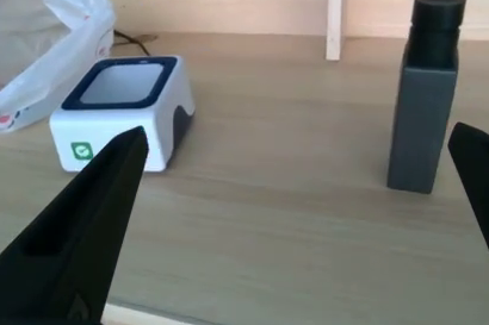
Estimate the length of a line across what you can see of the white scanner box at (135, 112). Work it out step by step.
Actual size ≈ 12.6 cm
Edge pixels: (54, 112), (193, 112)
Size in the image = 193 - 54 = 139 px
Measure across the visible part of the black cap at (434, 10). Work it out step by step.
Actual size ≈ 2.9 cm
Edge pixels: (413, 10), (463, 10)
Size in the image = 463 - 413 = 50 px
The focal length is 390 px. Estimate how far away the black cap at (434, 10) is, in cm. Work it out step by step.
Depth = focal length * actual size / size in the image = 390 * 2.9 / 50 = 22.6 cm
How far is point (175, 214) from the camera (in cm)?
30.6
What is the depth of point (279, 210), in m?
0.301
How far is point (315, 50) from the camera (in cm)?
55.9
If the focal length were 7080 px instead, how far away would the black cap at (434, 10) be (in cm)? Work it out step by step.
Depth = focal length * actual size / size in the image = 7080 * 2.9 / 50 = 410.6 cm
